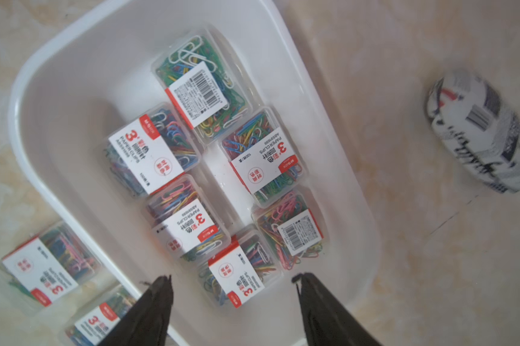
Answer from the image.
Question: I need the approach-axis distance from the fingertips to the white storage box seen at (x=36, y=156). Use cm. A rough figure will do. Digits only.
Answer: 5

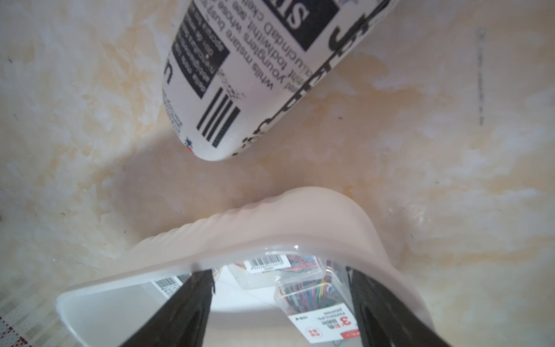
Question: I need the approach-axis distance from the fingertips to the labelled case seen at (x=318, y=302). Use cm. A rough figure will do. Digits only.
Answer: 3

